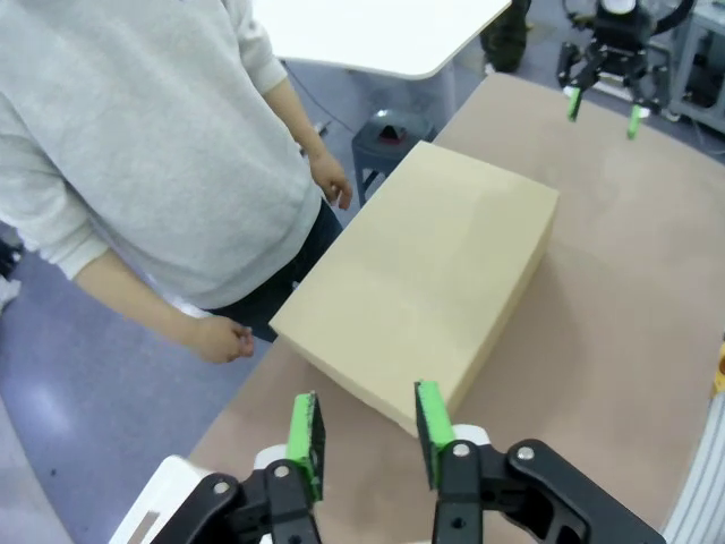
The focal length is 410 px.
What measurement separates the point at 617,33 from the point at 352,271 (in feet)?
1.40

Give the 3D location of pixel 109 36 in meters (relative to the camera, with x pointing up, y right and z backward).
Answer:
(0.274, -0.288, -0.346)

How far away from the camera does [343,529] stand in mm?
440

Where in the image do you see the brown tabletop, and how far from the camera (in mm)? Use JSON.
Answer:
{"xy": [617, 285], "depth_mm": 524}

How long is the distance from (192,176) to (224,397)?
1265 millimetres

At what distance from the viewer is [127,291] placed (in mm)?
540

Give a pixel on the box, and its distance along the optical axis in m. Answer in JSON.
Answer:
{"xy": [436, 278], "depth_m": 0.453}

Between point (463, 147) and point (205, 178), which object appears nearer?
point (205, 178)

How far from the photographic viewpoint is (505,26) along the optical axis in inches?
72.35

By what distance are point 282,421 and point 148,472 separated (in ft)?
4.51

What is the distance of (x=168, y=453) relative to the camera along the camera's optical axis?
1476mm

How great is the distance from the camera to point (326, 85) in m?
2.43

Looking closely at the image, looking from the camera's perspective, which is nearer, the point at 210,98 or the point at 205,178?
the point at 210,98

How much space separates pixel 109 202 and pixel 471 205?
473 mm

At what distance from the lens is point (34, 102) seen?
32.4 centimetres

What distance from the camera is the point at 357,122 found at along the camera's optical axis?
217.1cm

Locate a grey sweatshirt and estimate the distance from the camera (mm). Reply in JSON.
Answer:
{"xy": [137, 136], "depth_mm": 441}

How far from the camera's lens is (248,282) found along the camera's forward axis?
721mm

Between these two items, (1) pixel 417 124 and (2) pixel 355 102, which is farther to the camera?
(2) pixel 355 102

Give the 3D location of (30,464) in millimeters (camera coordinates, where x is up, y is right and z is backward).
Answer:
(-1004, -1800, -1529)
